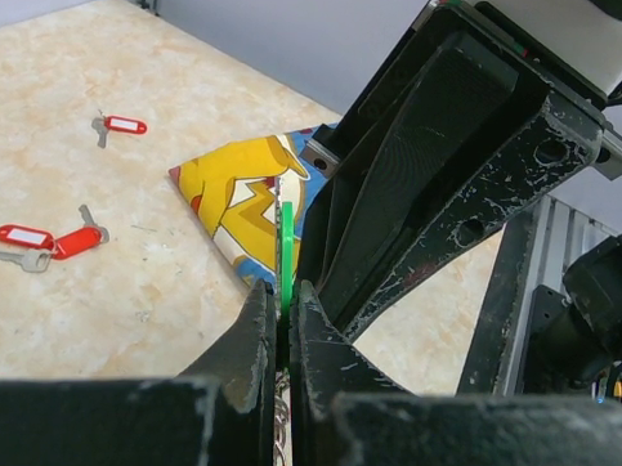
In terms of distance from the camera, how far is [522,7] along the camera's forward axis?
0.454ft

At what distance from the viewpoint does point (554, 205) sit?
2.457 feet

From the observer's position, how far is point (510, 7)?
0.140 metres

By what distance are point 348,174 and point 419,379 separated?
34.5 cm

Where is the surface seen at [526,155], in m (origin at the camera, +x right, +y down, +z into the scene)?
(0.060, -0.022, 0.143)

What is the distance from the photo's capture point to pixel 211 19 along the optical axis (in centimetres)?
83.8

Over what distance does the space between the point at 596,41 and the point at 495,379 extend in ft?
1.417

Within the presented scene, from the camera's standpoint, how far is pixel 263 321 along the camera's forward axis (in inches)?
4.33

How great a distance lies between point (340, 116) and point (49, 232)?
1.474ft

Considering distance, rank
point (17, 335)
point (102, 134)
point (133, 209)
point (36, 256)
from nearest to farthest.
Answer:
point (17, 335) < point (36, 256) < point (133, 209) < point (102, 134)

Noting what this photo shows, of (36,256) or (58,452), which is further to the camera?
(36,256)

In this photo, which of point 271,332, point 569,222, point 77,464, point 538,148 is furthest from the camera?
point 569,222

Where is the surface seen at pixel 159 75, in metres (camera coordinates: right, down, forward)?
(-0.209, -0.217, 0.677)

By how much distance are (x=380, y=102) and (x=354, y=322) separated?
0.073 metres

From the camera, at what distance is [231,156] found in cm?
54.9

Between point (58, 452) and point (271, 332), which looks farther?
point (271, 332)

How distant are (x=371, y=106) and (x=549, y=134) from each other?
2.27 inches

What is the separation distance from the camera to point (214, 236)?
19.23 inches

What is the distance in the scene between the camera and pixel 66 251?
43.3 centimetres

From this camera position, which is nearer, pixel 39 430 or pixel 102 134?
pixel 39 430

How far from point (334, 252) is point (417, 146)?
0.141ft

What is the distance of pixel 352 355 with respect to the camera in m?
0.093

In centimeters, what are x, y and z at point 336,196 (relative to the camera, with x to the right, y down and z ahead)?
(0.8, -1.2, 16.8)
